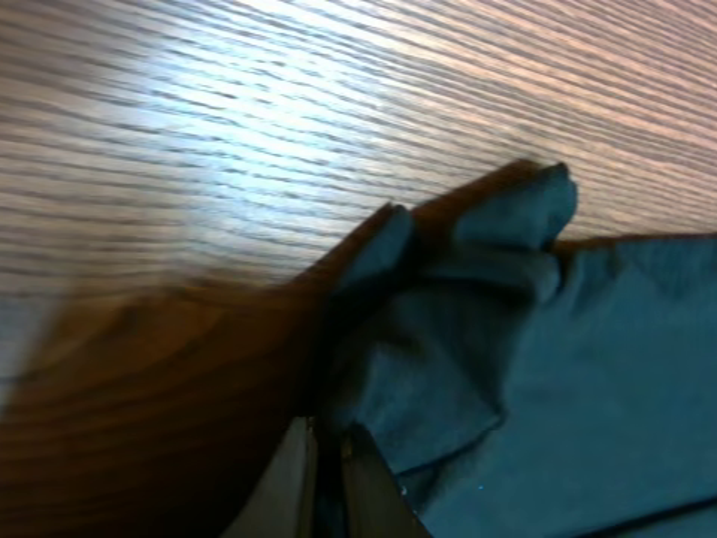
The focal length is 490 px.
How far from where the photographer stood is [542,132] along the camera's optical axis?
187 millimetres

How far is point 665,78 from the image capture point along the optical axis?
0.205m

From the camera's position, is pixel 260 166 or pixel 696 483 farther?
pixel 696 483

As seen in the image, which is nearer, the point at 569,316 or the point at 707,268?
the point at 569,316

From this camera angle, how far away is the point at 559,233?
0.643 feet

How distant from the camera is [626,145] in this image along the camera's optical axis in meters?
0.207

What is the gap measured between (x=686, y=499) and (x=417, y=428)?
25.0 centimetres

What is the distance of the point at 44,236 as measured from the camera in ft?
0.410

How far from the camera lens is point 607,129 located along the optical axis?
200 mm

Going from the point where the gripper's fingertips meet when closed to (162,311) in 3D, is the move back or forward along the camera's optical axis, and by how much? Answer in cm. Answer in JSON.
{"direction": "forward", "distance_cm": 5.0}

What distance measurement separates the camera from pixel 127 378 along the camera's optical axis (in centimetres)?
14.7

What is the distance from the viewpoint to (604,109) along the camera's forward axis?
0.196m

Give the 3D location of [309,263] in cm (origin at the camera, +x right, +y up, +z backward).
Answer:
(-1.6, 0.2, -16.2)

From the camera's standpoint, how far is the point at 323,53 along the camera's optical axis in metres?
0.142

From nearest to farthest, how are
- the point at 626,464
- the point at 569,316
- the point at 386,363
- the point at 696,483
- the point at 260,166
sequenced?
the point at 260,166 → the point at 386,363 → the point at 569,316 → the point at 626,464 → the point at 696,483

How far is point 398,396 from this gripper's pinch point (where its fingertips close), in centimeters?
8.1

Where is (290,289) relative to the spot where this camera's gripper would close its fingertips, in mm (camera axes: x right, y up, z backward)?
(-16, 27, -67)

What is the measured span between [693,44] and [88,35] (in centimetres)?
22.6

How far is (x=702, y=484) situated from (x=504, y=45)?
1.043 feet

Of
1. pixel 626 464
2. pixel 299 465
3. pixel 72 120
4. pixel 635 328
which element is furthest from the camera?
pixel 626 464

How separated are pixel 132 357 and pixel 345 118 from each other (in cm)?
9.9

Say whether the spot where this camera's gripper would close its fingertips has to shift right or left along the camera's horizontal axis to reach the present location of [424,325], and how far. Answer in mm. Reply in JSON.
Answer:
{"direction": "right", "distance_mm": 29}

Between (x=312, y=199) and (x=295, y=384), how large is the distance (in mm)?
67

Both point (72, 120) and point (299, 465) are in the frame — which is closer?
point (299, 465)

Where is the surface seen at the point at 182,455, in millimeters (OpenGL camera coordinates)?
(-61, -64, -164)

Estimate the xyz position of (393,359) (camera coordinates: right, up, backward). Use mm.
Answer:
(12, -31, -166)

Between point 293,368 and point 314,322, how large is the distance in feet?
0.061
